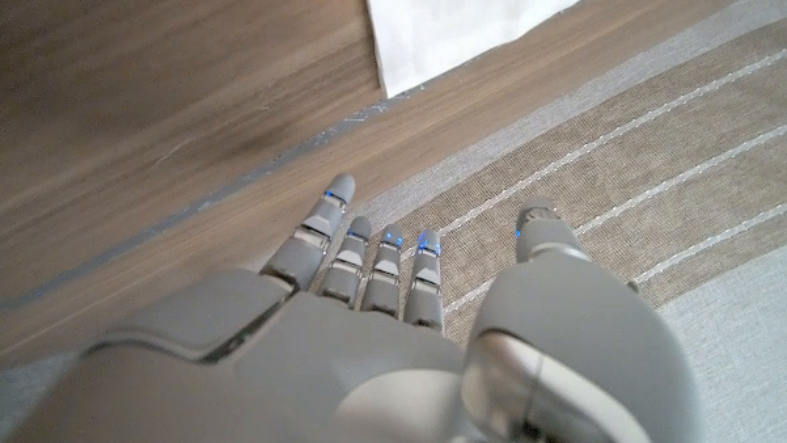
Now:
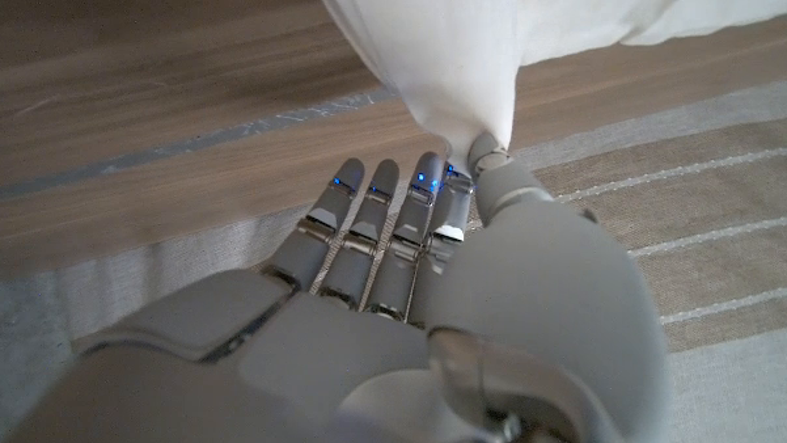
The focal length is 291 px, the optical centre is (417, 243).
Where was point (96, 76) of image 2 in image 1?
[223, 111]
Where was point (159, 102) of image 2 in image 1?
[261, 127]
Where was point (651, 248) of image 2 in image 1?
[685, 174]
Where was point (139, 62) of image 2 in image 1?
[257, 89]
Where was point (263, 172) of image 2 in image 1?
[321, 182]
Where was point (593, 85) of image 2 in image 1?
[610, 25]
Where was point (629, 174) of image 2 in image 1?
[648, 108]
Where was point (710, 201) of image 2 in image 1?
[735, 114]
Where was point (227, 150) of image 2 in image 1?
[298, 164]
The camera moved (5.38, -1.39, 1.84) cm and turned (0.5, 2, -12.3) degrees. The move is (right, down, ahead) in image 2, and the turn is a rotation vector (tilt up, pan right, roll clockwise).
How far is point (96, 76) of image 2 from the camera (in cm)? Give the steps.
Match in image 1: (223, 111)
Lens distortion: small, but non-square pixels can throw off triangulation
Estimated depth ≈ 13.1 cm
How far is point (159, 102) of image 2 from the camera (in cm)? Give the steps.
Match in image 1: (261, 127)
Lens distortion: small, but non-square pixels can throw off triangulation
Estimated depth ≈ 15.7 cm
